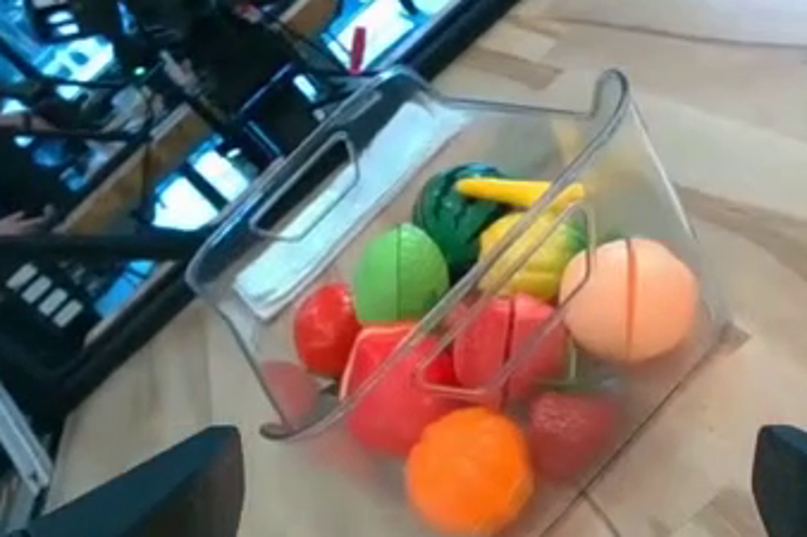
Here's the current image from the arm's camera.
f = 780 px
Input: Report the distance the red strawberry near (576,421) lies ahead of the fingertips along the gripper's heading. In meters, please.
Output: The red strawberry near (576,421) is 0.160 meters ahead.
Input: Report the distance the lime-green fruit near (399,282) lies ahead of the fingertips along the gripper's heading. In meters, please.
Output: The lime-green fruit near (399,282) is 0.259 meters ahead.
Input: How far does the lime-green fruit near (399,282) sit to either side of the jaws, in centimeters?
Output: About 3.4 centimeters left, I think.
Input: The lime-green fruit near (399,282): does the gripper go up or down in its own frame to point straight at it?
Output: Move down.
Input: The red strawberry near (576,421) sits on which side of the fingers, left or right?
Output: For the red strawberry near (576,421), it's right.
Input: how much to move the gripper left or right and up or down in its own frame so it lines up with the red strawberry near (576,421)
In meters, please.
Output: Go 0.036 meters right and 0.077 meters down.
